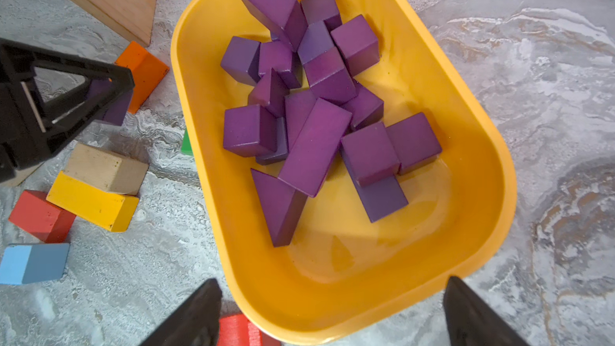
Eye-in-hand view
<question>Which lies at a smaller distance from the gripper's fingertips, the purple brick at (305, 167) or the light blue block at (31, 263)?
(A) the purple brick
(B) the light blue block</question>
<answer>A</answer>
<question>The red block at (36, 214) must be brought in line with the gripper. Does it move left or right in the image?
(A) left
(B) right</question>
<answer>B</answer>
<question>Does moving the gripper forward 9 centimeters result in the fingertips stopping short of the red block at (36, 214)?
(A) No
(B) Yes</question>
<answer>B</answer>
